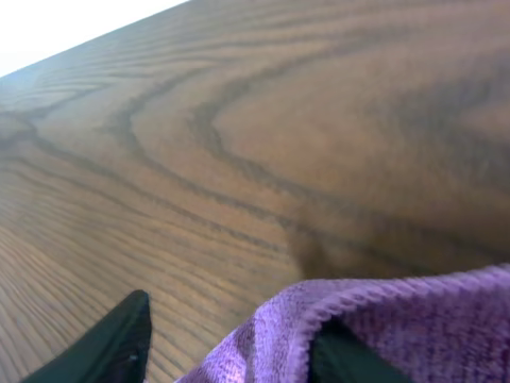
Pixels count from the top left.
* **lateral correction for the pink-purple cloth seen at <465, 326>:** Right.
